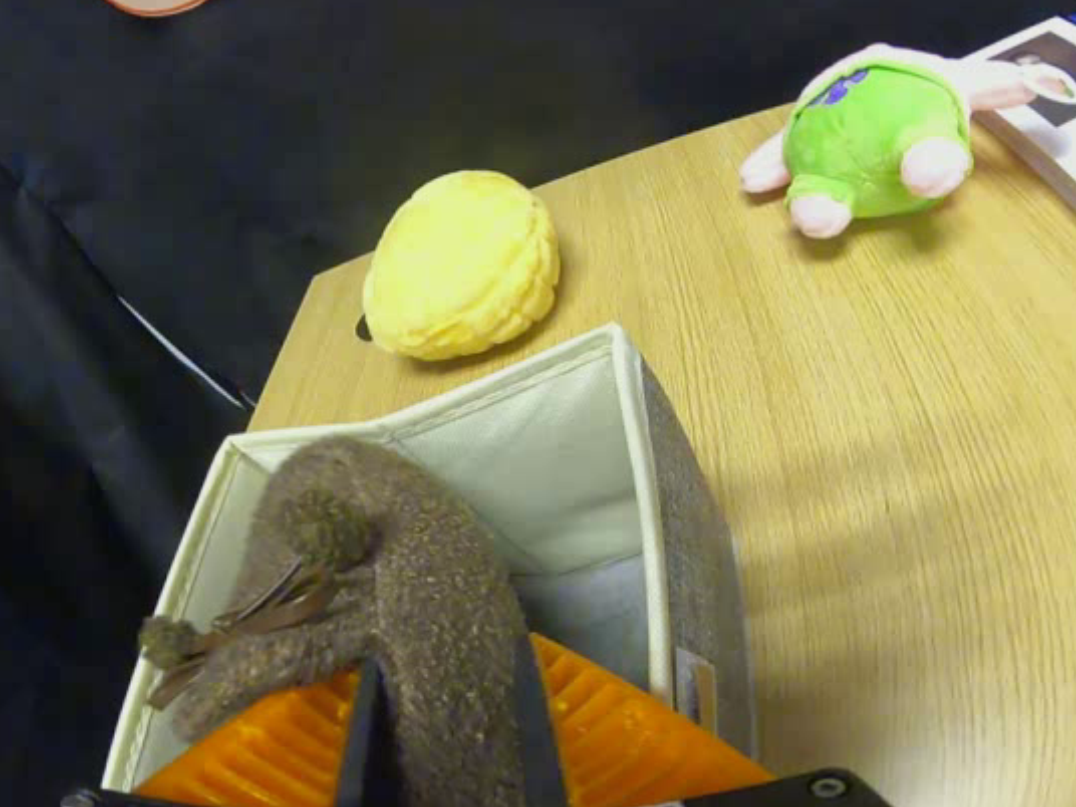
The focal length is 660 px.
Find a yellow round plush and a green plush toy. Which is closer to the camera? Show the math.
Yellow round plush: at (462, 263), depth ≈ 45.2 cm
Green plush toy: at (870, 141), depth ≈ 31.1 cm
Compare the depths: 31.1 < 45.2
Answer: green plush toy
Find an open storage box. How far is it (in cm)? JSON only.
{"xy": [591, 438], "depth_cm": 23.4}
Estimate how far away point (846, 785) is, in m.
0.060
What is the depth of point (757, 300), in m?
0.404
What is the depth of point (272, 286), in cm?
91.8
